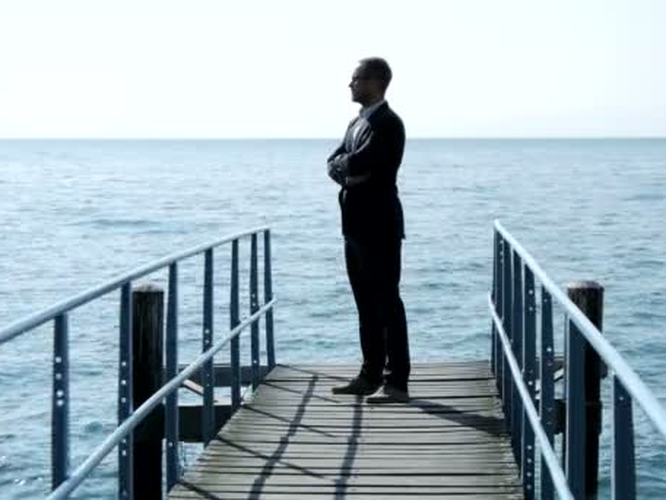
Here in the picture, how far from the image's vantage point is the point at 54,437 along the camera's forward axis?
393 cm

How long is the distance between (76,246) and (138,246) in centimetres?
208

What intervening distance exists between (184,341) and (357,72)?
16094mm

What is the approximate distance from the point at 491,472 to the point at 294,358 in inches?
602

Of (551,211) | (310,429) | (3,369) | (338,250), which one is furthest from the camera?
(551,211)

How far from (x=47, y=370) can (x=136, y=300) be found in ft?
47.9

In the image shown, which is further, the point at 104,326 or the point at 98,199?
the point at 98,199

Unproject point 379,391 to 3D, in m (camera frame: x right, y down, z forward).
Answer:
(0.28, 0.85, 7.74)

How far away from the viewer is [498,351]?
808cm

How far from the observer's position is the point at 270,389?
27.2 ft

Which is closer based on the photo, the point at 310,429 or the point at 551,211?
the point at 310,429

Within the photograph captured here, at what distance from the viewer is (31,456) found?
15.6 metres

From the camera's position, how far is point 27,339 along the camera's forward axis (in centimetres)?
2478

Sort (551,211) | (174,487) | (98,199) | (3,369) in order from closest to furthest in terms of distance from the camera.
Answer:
1. (174,487)
2. (3,369)
3. (551,211)
4. (98,199)

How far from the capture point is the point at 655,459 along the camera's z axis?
15300mm

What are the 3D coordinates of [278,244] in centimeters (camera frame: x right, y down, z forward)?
(-181, -17, 4273)

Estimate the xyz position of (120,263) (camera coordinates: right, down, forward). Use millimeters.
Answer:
(-6006, 392, 36568)

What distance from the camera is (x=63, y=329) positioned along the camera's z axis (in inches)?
154

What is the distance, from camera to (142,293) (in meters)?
7.35

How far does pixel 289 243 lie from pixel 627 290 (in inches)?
595

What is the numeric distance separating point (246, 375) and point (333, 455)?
12.0ft

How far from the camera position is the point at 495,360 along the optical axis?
323 inches

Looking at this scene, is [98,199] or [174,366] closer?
[174,366]
